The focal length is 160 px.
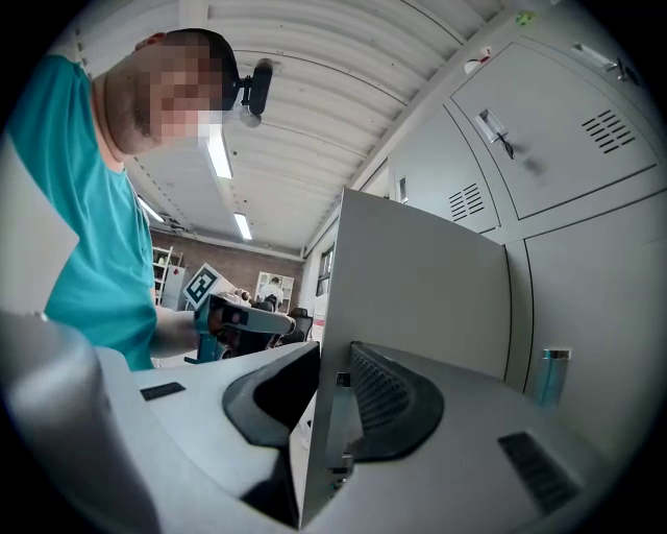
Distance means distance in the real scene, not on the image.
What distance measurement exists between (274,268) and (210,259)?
2.036 metres

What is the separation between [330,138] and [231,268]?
14.331 ft

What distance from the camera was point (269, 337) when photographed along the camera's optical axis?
8.89 inches

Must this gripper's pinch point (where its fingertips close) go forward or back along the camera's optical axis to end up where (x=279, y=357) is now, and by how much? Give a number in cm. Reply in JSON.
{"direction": "back", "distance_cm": 2.9}

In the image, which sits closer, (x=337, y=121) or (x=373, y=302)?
(x=373, y=302)

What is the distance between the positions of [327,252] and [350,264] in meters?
3.947

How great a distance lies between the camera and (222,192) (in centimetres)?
210.3

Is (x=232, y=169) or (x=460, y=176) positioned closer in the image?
(x=460, y=176)

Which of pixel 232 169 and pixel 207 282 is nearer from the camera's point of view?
pixel 207 282

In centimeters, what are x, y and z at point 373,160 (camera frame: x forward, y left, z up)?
(142.5, -38.8, 108.5)

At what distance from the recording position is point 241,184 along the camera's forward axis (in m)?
2.163

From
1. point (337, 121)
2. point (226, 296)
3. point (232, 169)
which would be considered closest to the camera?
point (226, 296)

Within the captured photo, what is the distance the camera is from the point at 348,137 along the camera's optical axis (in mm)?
1374

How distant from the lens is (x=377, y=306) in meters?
0.111

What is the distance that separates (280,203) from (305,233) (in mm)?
1232

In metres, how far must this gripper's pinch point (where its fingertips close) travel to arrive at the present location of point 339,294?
0.034

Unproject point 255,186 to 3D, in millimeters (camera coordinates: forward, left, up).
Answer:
(2229, 1297, 1279)

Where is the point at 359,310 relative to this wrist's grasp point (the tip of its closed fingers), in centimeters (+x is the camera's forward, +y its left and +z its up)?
(0.5, -2.4, 2.0)

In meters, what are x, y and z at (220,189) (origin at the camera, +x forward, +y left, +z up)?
(2.008, 1.821, 1.195)

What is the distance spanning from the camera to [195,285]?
21.0cm

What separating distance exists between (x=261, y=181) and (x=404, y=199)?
8.038ft

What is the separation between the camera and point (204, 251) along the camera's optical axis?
395.8cm

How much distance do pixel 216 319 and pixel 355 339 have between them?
224 mm

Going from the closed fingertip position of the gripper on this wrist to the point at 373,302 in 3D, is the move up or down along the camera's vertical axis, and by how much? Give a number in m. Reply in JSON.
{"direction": "up", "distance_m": 0.025}

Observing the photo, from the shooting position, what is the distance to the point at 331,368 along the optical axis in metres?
0.104

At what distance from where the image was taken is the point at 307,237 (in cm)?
406.5

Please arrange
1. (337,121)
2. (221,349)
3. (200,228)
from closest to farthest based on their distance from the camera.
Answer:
(221,349), (337,121), (200,228)
